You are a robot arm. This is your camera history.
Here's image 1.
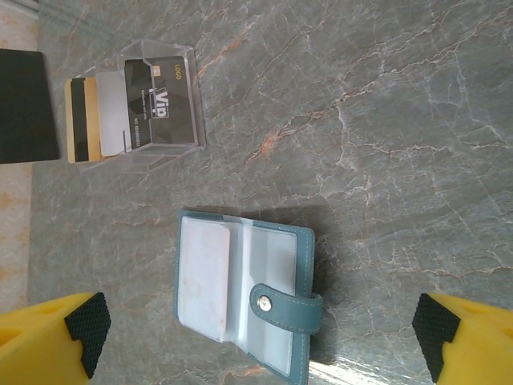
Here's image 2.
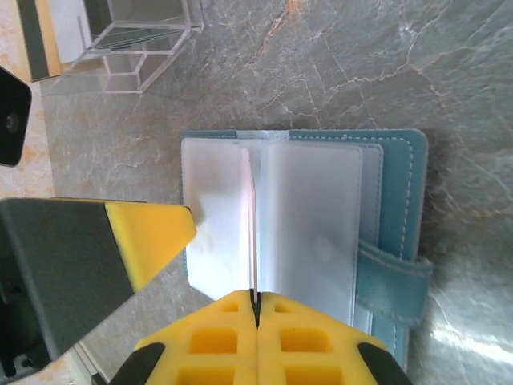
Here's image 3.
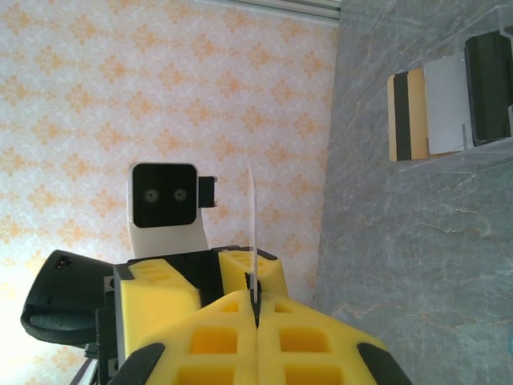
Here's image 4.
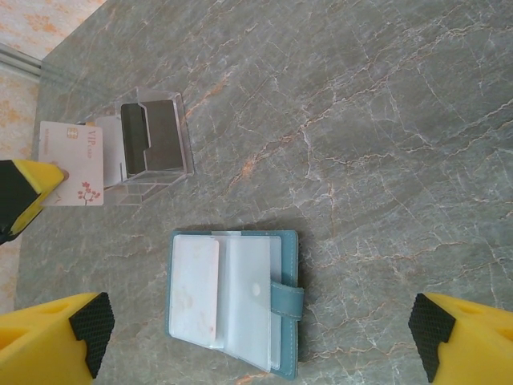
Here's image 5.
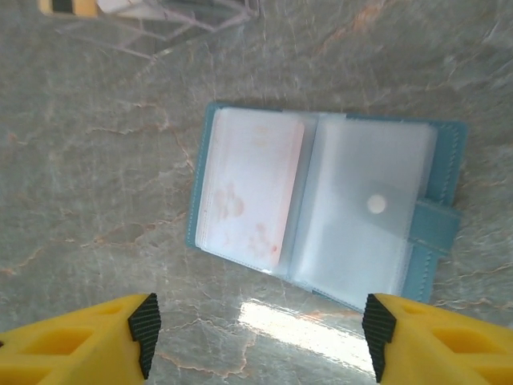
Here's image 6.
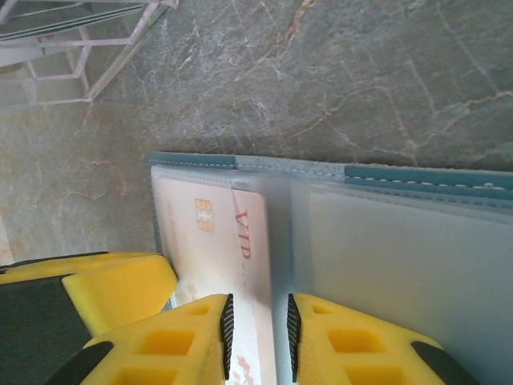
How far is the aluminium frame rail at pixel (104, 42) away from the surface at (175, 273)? around 9.9 centimetres
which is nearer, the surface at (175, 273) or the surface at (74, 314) the surface at (74, 314)
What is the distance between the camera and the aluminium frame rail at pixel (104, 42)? around 12.5 centimetres
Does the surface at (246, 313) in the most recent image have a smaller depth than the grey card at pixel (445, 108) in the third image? yep
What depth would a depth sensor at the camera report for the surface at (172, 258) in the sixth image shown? around 13.1 centimetres
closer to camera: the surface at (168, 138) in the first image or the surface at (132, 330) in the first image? the surface at (168, 138) in the first image
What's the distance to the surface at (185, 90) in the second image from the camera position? around 20.4 centimetres
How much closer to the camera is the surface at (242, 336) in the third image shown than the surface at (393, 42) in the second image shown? 4.2 centimetres
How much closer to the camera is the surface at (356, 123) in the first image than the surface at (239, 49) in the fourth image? 11.0 centimetres
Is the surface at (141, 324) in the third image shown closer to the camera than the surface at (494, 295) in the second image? nope
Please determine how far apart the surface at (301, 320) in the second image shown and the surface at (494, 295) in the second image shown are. around 6.8 centimetres
